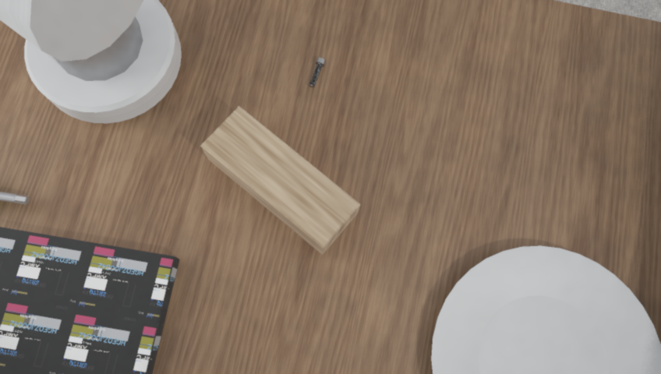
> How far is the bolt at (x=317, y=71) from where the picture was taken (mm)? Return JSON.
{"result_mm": 557}
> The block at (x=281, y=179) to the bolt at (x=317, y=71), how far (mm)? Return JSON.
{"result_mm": 134}
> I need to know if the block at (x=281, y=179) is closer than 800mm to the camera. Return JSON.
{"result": true}
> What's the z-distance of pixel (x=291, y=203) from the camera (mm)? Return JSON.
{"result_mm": 484}
